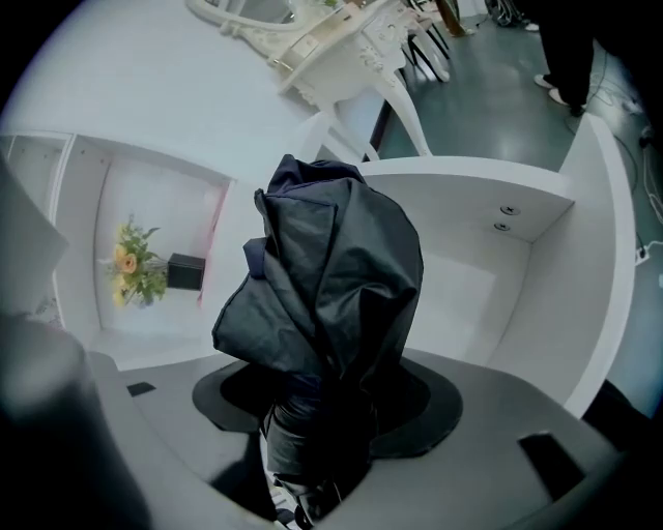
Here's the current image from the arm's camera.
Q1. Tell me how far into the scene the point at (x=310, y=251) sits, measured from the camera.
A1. Around 7.7 cm.

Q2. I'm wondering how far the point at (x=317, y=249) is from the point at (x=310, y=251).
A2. That's roughly 0.4 cm.

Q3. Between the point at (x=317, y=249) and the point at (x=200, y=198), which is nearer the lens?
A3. The point at (x=317, y=249) sits closer.

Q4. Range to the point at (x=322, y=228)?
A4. That's 7.6 cm.

